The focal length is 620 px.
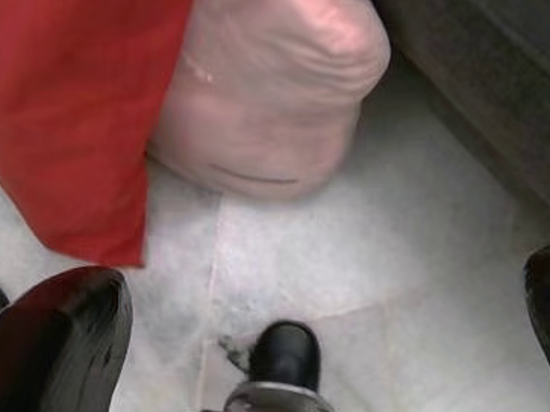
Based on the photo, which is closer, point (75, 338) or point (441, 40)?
point (75, 338)

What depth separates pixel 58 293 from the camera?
0.266 ft

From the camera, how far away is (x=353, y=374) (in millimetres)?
617

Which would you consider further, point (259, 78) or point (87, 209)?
point (87, 209)

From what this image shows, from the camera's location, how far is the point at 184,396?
627mm

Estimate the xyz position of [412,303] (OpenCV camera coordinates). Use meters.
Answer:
(0.135, 0.097, 0.615)

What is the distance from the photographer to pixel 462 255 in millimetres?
615

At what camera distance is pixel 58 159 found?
37.1 centimetres

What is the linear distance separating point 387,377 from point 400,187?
19.0 cm

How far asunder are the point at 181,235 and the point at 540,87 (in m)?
0.419

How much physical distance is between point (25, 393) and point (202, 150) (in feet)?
1.316

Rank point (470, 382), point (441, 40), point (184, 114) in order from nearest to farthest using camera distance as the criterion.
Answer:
1. point (441, 40)
2. point (184, 114)
3. point (470, 382)

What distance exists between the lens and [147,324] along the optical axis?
2.076 feet

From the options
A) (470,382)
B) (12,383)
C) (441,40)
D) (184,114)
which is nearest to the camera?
(12,383)

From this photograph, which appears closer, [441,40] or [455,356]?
[441,40]

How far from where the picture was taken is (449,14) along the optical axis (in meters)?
0.288

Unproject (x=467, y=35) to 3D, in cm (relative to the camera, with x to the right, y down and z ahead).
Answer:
(8.6, -7.6, 29.0)

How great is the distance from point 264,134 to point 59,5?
7.16 inches

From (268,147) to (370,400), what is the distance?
31.3 cm

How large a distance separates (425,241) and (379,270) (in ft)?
0.171

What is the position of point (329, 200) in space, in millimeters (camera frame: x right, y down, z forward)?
(53, -5, 624)

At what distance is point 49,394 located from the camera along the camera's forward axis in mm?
64

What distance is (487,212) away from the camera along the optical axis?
2.018 feet
